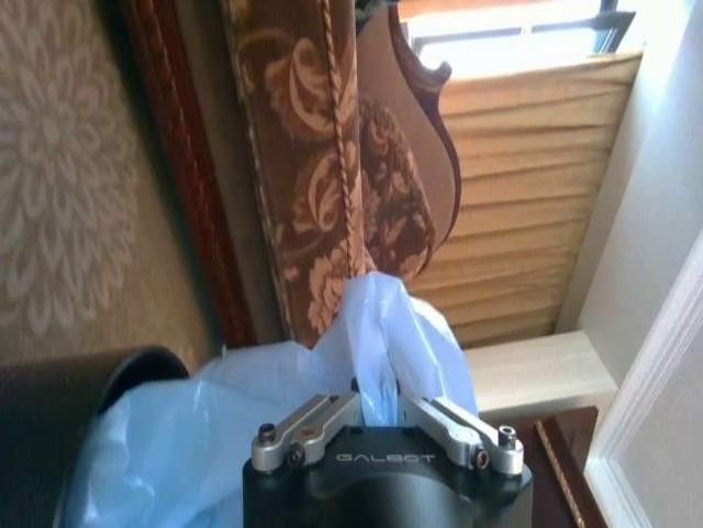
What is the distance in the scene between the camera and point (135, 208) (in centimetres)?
71.0

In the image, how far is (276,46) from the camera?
580 millimetres

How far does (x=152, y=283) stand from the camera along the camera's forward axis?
74.9cm

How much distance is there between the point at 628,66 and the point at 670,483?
6.855 ft

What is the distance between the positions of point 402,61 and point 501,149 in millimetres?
1165

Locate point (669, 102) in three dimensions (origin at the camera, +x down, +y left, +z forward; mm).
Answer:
(-714, -1786, 2032)

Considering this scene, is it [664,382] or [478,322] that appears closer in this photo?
[664,382]

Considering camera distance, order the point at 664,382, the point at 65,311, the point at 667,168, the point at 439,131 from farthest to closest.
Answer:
the point at 664,382, the point at 667,168, the point at 439,131, the point at 65,311

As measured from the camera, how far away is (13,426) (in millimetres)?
214

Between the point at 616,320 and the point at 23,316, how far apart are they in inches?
121.24

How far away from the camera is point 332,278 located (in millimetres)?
821

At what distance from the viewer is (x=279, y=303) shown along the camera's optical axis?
843 mm

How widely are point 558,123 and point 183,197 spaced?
2.44 meters

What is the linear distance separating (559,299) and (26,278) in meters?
3.55

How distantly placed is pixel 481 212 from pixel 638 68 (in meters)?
1.14

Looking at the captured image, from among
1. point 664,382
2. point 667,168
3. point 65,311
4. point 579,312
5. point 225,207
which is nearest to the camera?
point 65,311

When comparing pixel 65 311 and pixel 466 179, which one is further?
pixel 466 179

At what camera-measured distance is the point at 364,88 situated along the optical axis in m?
1.48

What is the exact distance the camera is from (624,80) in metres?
2.27

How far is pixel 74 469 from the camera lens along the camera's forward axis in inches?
7.88

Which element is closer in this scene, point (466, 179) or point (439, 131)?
point (439, 131)

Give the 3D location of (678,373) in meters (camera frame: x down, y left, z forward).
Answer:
(0.496, -2.055, 2.275)

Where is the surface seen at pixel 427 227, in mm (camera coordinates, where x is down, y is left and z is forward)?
(-149, -334, 1681)
